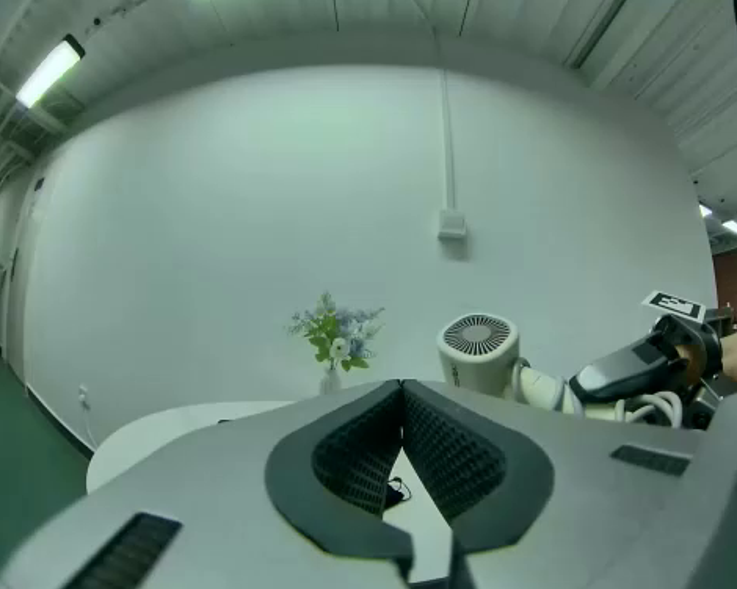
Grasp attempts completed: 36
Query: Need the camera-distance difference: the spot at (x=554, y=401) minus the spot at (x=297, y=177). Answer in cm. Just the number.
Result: -68.3
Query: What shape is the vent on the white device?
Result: Round
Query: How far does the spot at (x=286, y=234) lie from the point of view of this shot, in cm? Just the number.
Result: 80.7
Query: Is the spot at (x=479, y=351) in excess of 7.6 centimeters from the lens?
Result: Yes
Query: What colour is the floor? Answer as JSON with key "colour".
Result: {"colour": "green"}
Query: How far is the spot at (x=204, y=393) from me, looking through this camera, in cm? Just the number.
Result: 77.9
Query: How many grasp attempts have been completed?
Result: 36 grasp attempts have been completed.
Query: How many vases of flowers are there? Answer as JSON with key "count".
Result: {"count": 1}
